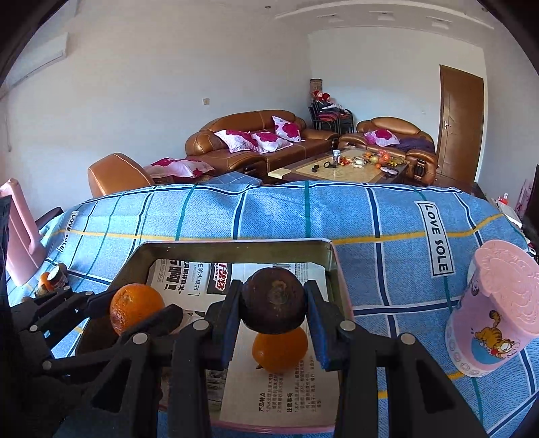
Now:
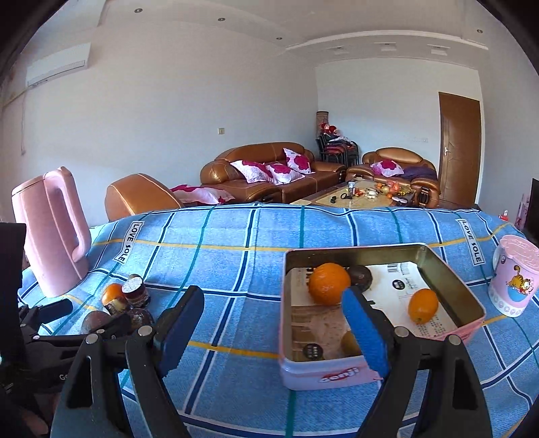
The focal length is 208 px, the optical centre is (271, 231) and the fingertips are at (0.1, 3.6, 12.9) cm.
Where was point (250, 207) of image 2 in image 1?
[149, 190]
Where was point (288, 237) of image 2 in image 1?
[168, 224]
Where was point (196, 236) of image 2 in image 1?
[106, 224]
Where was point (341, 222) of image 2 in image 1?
[229, 203]
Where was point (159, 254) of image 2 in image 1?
[81, 243]
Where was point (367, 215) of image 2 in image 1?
[265, 194]
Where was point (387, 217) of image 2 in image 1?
[294, 196]
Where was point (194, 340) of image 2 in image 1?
[79, 326]
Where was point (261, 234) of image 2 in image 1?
[148, 220]
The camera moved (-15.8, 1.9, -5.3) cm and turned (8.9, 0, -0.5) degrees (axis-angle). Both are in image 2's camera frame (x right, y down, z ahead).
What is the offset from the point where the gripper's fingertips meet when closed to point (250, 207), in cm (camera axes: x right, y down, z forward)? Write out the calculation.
Same point in image 1: (149, 190)
Lens distortion: too large to triangulate
Depth ~ 34.2 cm
Right of the camera ~ -3.6 cm
Down from the camera ~ -4.1 cm
From the fingertips = (right, down, depth) - fingertips = (-3.6, -4.1, 34.2) - (0.1, 3.6, 12.9) = (-3.7, -7.7, 21.3) cm
Would closing now pinch that exact spot? no
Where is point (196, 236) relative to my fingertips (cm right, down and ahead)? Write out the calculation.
Same point in image 1: (106, 224)
Lens distortion: too large to triangulate
Depth ~ 31.8 cm
Right of the camera ~ -12.0 cm
Down from the camera ~ 0.8 cm
From the fingertips = (right, down, depth) - fingertips = (-12.0, 0.8, 31.8) - (0.1, 3.6, 12.9) = (-12.1, -2.8, 18.9) cm
Would closing now pinch that exact spot? no
